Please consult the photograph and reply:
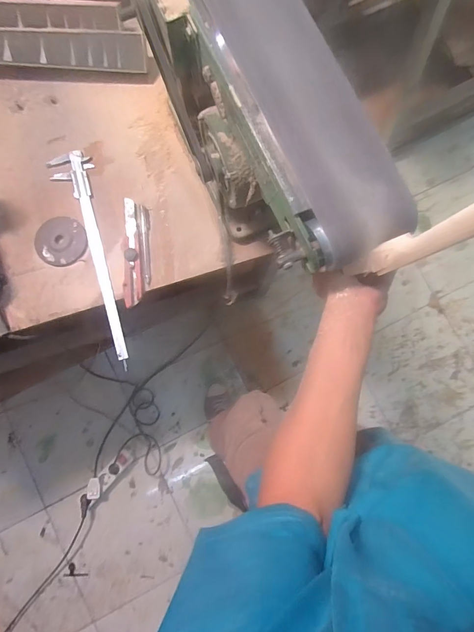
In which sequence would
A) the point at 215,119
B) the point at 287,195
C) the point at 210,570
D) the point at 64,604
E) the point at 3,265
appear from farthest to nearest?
the point at 64,604, the point at 3,265, the point at 215,119, the point at 287,195, the point at 210,570

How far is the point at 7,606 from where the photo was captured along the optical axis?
1.156 metres

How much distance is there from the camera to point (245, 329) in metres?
1.326

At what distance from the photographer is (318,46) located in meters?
0.388

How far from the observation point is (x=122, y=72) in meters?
0.651

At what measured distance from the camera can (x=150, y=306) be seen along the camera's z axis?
4.226 ft

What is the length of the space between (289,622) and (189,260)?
512 millimetres

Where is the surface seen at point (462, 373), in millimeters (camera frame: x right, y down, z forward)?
(830, 210, 1311)

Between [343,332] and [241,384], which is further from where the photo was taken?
[241,384]

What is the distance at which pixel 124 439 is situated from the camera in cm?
120.3

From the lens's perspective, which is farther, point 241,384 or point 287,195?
point 241,384

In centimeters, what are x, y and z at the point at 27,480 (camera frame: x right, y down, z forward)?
(-71.8, 56.5, 122.3)

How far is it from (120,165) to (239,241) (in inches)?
10.24

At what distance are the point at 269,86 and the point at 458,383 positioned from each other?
1301 mm

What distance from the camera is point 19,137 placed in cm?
64.6

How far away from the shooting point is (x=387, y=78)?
1.412 meters

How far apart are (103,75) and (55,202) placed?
0.828ft

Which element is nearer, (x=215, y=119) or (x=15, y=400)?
(x=215, y=119)

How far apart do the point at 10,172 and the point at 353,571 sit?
2.487 ft

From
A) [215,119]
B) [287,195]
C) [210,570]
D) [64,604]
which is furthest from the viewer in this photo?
[64,604]

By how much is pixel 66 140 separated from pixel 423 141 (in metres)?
1.244

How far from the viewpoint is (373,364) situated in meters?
1.306

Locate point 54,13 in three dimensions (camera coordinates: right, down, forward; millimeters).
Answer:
(-322, -534, 628)
